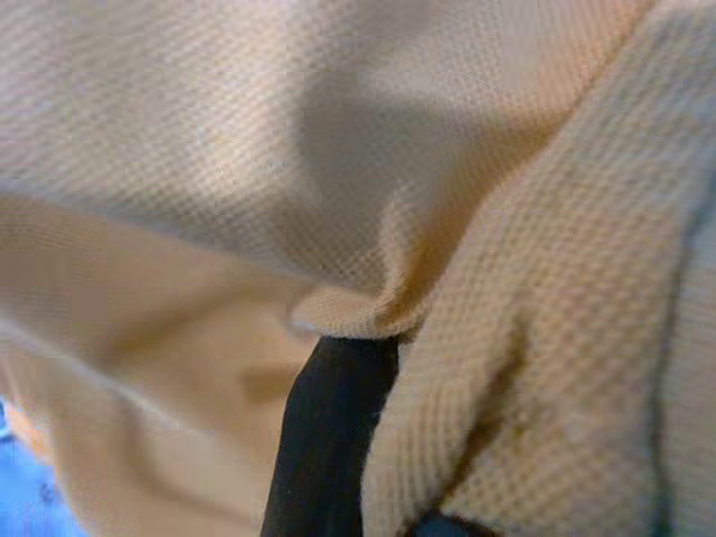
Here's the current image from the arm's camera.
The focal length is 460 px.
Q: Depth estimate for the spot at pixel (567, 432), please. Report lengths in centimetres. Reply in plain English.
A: The camera is separated from the spot at pixel (567, 432) by 5.2 centimeters.
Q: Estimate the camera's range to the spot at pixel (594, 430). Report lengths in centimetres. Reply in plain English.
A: The camera is separated from the spot at pixel (594, 430) by 5.0 centimeters.
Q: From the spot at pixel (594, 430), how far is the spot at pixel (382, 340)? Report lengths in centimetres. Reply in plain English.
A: Going straight from the spot at pixel (594, 430) to the spot at pixel (382, 340) covers 2.9 centimeters.
